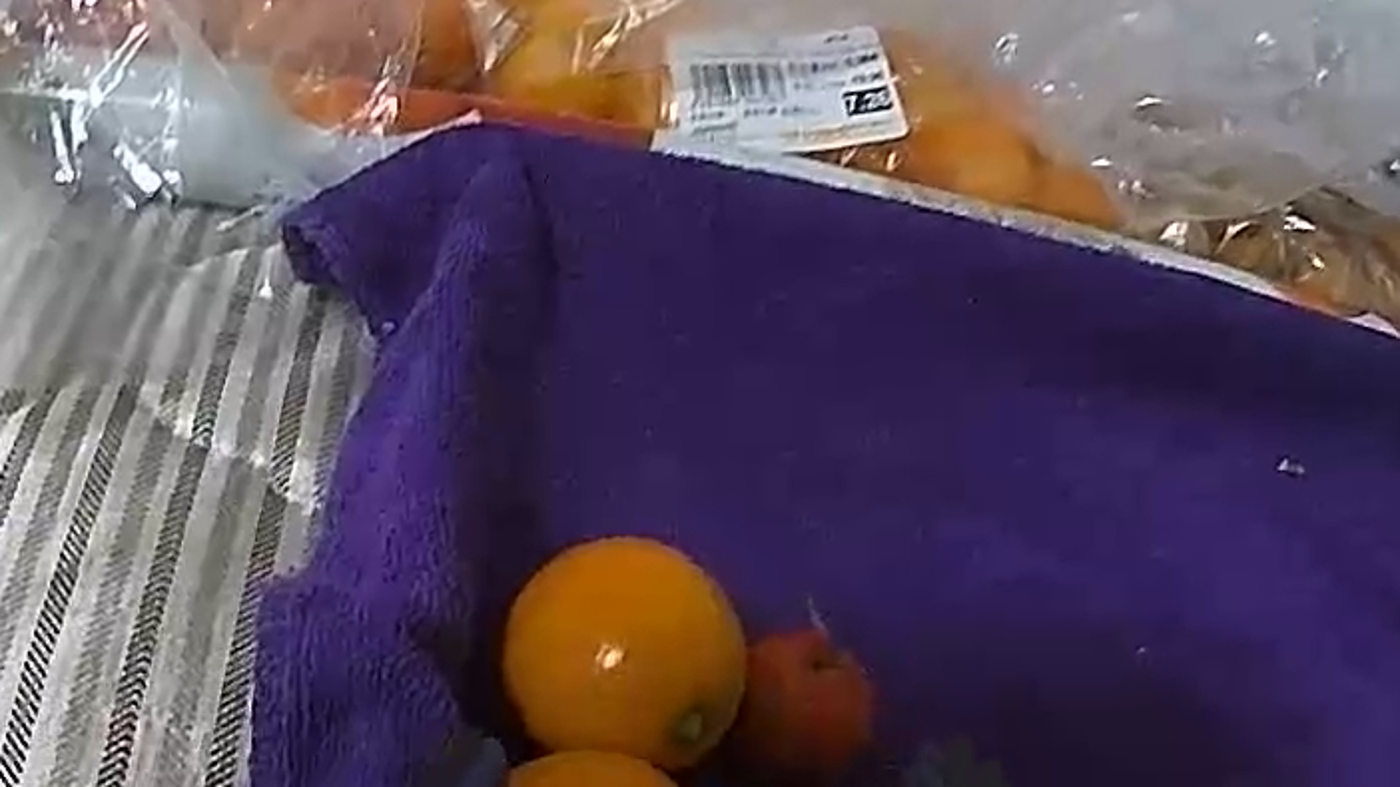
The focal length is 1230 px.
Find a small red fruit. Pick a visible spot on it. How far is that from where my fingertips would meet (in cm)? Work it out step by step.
Where the fingertips would meet: at (714, 768), depth ≈ 13.1 cm
Small red fruit: at (810, 698), depth ≈ 17.4 cm
Ahead = object depth - fingertip depth = 17.4 - 13.1 = 4.3 cm
Right of the fingertips ≈ 1.4 cm
Down from the fingertips ≈ 0.1 cm
Straight-line distance = √(ahead² + right² + down²) = √(4.3² + 1.4² + 0.1²) = 4.5 cm
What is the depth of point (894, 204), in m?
0.255
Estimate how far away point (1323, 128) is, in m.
0.330
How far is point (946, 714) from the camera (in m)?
0.198
